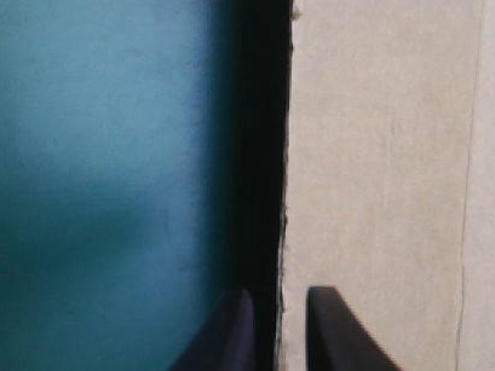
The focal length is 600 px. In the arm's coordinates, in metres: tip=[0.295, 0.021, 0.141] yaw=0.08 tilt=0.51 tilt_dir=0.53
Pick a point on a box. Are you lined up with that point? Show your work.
Box: pixel (401, 157)
Where the gripper would land: (168, 247)
Gap right in the image: about 0.084 m
Gap up in the image: about 0.022 m
Image right, in the arm's axes = (cos(yaw), sin(yaw)) = (cos(0.08), sin(0.08)) = (0.997, 0.080)
Image up, in the arm's axes = (-sin(yaw), cos(yaw)) = (-0.080, 0.997)
Move = gap right * image right + gap up * image up = 0.084 * (0.997, 0.080) + 0.022 * (-0.080, 0.997) = (0.082, 0.029) m
New position = tip + move = (0.295, 0.021) + (0.082, 0.029) = (0.377, 0.050) m
Length of the move = sqrt(0.082^2 + 0.029^2) = 0.087 m
Lined up (within 0.02 m)? 0.087 >= 0.02, so no
